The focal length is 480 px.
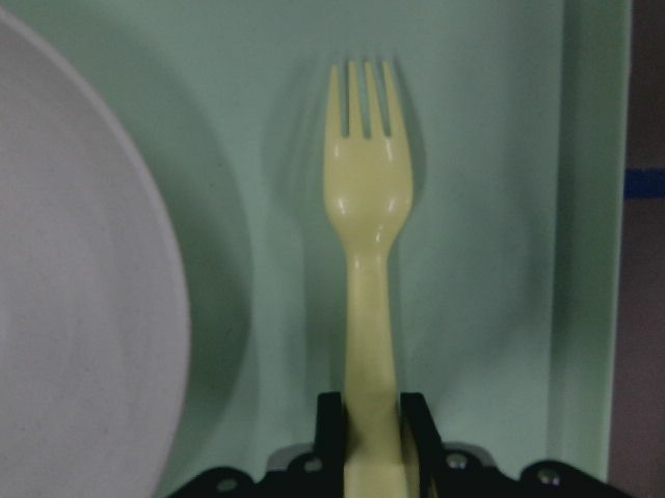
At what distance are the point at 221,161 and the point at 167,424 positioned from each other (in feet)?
0.270

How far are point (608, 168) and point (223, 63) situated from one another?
131mm

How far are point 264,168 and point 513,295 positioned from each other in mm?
93

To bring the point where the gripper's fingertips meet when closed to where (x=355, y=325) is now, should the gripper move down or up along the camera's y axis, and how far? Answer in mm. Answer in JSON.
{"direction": "up", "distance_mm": 35}

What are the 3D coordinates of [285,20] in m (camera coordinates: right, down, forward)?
(-0.015, -0.074, 0.153)

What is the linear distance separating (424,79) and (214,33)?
6.9cm

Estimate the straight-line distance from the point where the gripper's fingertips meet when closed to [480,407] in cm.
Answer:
3.8

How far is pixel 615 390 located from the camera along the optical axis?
0.169m

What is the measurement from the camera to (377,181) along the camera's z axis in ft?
0.480

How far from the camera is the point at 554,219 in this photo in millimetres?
161

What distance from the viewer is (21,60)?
0.430ft

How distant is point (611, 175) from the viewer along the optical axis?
0.160m

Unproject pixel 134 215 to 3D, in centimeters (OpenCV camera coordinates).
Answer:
(-5.8, -1.0, 13.9)

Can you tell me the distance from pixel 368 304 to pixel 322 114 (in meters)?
0.063

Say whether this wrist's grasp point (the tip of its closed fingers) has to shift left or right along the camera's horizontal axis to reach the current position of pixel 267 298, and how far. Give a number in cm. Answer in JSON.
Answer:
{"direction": "left", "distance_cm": 3.4}

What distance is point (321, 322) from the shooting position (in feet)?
0.529

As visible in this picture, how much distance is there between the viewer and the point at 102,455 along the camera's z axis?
0.509 feet

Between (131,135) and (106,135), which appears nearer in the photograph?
(106,135)

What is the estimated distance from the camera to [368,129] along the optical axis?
0.494 feet

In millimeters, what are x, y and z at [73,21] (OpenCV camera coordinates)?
(-82, -72, 151)

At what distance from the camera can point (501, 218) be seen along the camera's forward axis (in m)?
0.160

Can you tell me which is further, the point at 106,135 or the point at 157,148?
the point at 157,148

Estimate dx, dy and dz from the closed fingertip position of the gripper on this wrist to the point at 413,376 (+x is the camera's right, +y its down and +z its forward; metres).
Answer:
(0.015, -0.015, 0.003)

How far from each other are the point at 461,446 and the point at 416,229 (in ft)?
0.225
